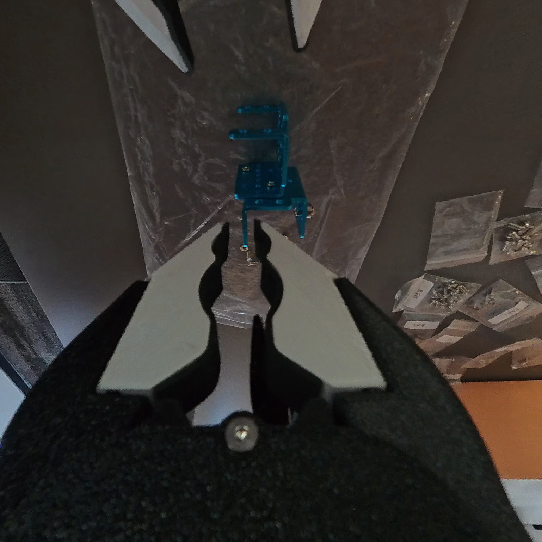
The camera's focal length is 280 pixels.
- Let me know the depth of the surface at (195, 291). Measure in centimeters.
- Around 8.8 cm.
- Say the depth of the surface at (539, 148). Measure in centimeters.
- The depth is 17.6 cm.
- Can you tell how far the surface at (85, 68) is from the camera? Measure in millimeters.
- Looks like 138 mm.
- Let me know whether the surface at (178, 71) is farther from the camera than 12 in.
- no
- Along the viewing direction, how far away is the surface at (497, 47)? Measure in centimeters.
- About 14.3 cm.
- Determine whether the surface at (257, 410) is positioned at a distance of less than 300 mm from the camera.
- no
